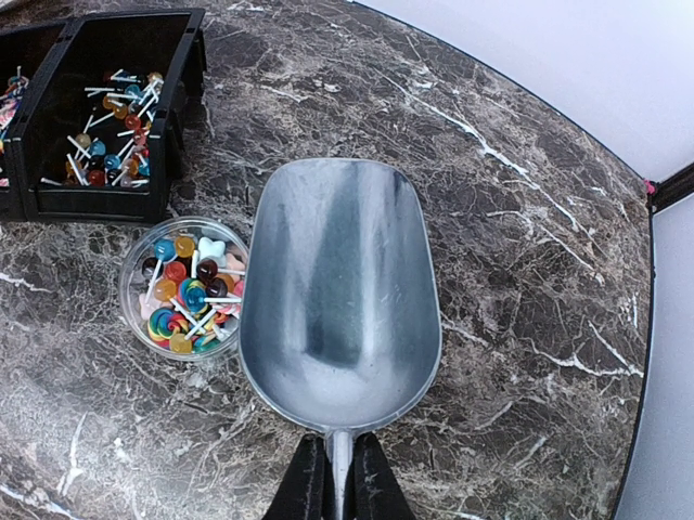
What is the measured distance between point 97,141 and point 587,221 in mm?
503

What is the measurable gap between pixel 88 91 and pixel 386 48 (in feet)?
1.048

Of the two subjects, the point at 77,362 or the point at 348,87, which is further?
the point at 348,87

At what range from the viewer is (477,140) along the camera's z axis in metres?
0.356

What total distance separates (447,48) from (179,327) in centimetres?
43.2

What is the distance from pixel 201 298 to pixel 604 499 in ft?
1.374

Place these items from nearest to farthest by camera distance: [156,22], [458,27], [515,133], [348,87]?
[156,22]
[348,87]
[515,133]
[458,27]

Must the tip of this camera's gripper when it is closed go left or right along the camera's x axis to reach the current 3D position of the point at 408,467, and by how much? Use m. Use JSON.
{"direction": "right", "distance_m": 0.052}

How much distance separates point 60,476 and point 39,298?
13.6cm

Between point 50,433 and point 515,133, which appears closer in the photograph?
point 50,433

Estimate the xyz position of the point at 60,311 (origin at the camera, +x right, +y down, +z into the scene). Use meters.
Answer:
(-0.209, 0.038, 0.226)

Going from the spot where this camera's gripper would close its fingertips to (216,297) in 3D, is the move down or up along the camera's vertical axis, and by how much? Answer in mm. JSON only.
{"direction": "up", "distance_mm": 30}

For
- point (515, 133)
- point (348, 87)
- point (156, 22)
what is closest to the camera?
point (156, 22)

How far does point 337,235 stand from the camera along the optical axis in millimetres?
138

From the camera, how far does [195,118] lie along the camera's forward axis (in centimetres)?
29.9

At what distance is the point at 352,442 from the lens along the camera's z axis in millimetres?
84

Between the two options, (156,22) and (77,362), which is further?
(156,22)

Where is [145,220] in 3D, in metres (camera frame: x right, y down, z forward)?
(-0.132, -0.028, 0.233)

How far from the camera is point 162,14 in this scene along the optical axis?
0.769 feet

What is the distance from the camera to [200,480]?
21.1 centimetres

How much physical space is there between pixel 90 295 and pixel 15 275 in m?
0.079

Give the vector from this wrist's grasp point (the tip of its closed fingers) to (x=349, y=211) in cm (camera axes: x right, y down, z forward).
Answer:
(0.4, -7.1, 4.6)

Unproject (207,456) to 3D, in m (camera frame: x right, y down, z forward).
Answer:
(-0.088, 0.133, 0.218)

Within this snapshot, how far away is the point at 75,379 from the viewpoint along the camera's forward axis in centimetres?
21.3

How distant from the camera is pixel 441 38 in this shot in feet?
1.408

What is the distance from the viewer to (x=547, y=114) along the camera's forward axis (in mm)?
403

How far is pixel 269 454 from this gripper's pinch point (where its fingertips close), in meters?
0.163
